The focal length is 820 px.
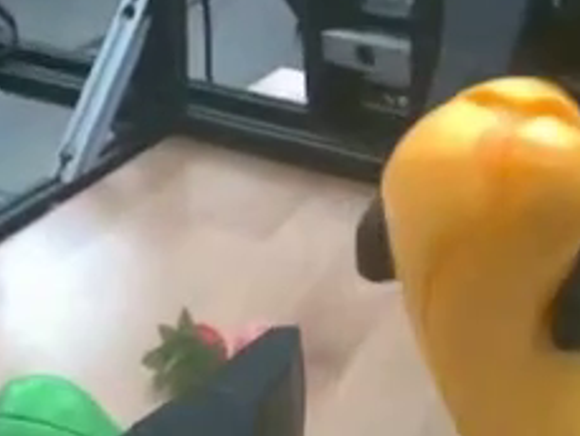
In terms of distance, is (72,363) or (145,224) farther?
(145,224)

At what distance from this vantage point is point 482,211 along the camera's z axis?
106 mm

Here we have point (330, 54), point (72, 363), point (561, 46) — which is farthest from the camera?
point (72, 363)

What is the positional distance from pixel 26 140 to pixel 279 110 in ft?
6.942

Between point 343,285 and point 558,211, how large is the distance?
1.298ft

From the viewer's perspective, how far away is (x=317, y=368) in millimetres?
424

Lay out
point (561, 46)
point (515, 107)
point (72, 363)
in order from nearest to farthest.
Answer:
point (515, 107) → point (561, 46) → point (72, 363)

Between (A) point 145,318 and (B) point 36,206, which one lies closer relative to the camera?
(A) point 145,318

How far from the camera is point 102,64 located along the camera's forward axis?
2.015 ft

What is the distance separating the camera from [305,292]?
485mm

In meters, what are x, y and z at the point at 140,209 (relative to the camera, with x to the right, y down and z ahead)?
(-0.099, -0.006, 0.567)

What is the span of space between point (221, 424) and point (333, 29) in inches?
6.58

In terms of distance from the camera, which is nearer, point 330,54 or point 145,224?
point 330,54

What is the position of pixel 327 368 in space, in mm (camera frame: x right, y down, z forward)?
(21, 78, 425)

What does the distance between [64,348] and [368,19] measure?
0.910 ft

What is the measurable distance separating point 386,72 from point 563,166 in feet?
0.416

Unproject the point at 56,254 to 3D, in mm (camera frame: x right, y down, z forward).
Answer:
(-139, 22, 511)

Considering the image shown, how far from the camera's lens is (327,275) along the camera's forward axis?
19.79 inches

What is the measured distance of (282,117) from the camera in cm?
66.3

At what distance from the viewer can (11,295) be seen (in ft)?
1.549

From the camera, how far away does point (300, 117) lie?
666 millimetres

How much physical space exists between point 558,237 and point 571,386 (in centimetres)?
4.1

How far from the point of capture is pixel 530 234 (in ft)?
0.344
